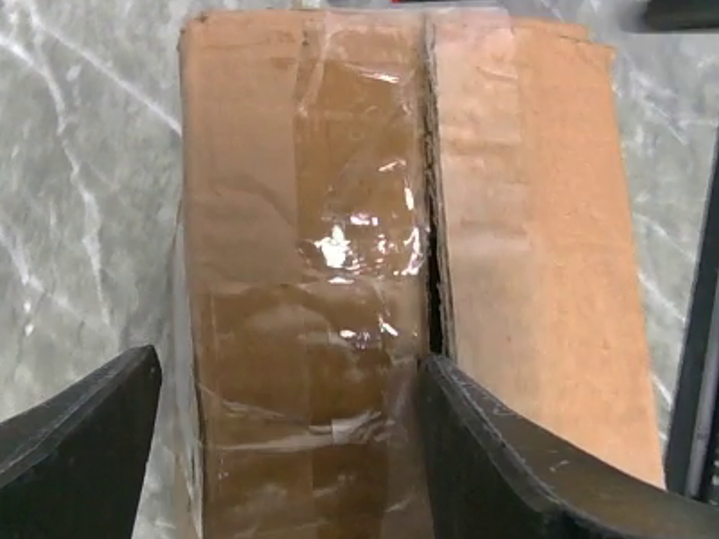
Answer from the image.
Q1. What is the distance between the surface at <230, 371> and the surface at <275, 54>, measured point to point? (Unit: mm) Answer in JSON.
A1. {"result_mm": 71}

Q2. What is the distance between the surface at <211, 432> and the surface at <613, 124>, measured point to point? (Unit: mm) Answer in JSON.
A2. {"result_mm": 121}

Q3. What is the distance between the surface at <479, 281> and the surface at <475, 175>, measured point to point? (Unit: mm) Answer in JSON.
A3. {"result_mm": 24}

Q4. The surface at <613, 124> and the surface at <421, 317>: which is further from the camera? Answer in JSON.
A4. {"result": "surface at <613, 124>"}

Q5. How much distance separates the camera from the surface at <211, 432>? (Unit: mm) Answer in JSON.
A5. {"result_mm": 139}

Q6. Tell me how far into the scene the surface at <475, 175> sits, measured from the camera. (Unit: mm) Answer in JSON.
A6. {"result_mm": 161}

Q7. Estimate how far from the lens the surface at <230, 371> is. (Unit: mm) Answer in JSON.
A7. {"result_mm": 142}

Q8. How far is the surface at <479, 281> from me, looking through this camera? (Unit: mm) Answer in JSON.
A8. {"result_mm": 155}

